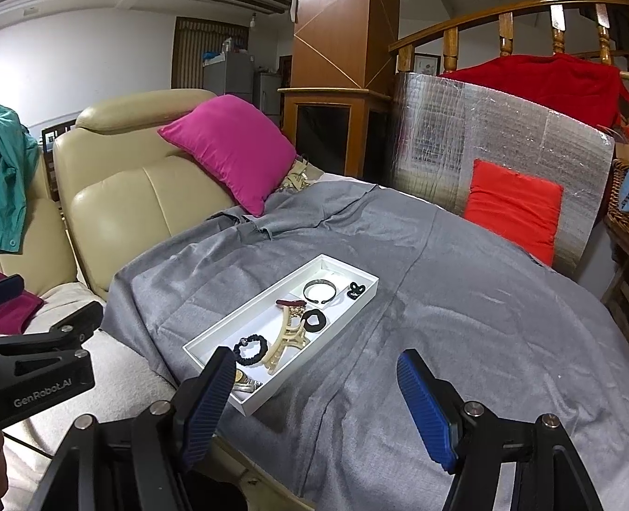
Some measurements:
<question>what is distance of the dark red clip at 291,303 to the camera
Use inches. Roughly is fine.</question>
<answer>Its depth is about 19 in.</answer>
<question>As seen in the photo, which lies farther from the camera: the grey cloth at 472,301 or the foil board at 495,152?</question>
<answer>Probably the foil board.</answer>
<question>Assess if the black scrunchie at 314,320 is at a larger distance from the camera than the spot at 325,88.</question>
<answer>No</answer>
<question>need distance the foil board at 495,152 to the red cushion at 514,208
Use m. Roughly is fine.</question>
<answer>0.26 m</answer>
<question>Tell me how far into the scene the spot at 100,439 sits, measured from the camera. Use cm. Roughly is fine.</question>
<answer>6 cm.</answer>
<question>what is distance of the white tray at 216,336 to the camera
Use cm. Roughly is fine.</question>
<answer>Looks like 42 cm.</answer>
